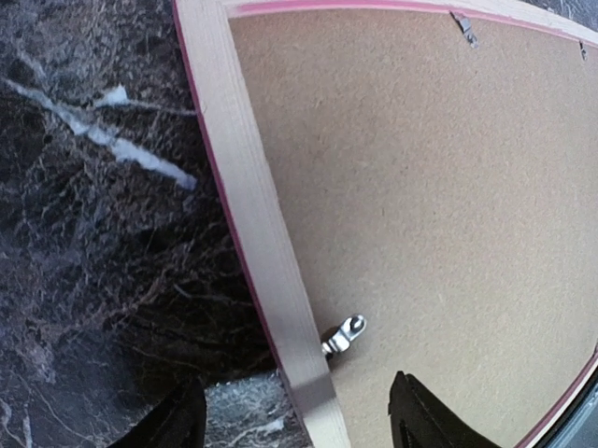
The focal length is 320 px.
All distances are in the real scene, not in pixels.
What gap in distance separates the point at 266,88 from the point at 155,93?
38 millimetres

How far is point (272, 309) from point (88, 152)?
3.14 inches

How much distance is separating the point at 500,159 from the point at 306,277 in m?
0.121

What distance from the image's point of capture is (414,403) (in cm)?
7.2

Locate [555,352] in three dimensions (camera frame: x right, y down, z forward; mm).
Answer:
(211, 102, 181)

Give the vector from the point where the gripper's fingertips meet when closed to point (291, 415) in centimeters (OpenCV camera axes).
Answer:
(-0.2, 2.6, 2.5)

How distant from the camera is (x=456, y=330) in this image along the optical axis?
0.137 m

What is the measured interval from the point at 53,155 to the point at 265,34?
85 mm

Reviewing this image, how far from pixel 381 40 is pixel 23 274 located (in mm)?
165

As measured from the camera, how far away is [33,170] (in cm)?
8.2

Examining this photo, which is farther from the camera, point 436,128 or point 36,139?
point 436,128

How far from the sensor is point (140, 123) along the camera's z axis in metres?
0.093

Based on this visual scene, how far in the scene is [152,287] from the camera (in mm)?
98

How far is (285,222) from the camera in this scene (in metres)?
0.108

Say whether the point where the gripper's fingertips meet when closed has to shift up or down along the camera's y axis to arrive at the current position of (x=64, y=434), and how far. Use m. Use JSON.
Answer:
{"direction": "down", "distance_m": 0.032}

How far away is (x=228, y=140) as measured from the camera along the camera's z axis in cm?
9.4

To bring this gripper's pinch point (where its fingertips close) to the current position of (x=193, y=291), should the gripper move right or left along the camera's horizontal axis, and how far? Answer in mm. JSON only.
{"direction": "left", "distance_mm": 35}

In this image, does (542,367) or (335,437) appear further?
(542,367)

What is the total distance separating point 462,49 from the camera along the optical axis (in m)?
0.131

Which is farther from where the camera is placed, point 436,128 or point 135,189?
point 436,128

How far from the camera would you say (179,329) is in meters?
0.102

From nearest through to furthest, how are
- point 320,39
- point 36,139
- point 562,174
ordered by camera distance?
point 36,139 < point 320,39 < point 562,174

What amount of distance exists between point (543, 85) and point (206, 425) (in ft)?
0.908

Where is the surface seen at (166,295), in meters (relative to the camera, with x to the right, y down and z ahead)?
(-0.041, 0.023, 0.100)

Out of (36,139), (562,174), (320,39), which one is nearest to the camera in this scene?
(36,139)

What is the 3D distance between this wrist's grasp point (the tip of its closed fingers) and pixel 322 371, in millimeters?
18

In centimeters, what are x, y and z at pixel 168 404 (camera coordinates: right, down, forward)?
(-3.3, 4.8, 7.2)
